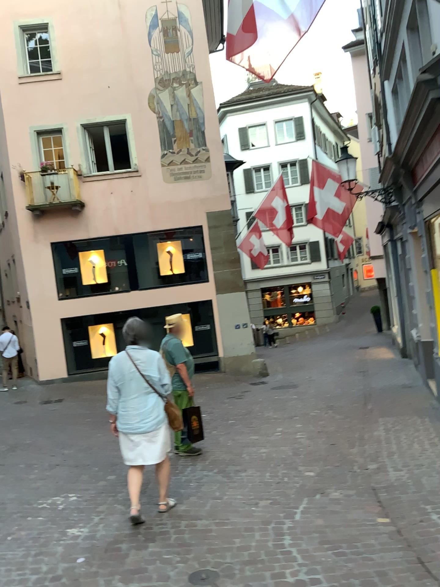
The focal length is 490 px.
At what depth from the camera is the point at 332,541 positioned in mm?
3271

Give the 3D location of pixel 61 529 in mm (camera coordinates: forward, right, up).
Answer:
(3799, -1220, -1884)

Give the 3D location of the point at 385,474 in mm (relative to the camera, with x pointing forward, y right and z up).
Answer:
(4488, 1524, -1721)

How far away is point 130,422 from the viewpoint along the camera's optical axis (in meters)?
3.93

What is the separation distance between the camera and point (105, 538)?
11.7 feet

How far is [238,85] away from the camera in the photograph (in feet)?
15.6

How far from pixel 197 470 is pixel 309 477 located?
110cm

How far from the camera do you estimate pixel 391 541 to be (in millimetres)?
3203

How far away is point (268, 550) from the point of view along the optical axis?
322 cm

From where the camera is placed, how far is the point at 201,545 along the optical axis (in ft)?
11.0

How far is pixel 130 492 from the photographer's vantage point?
12.7 feet

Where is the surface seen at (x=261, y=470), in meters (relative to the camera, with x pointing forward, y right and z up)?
(4.84, 0.42, -1.81)

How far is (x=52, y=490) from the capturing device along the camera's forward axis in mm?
4711

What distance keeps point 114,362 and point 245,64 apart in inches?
114
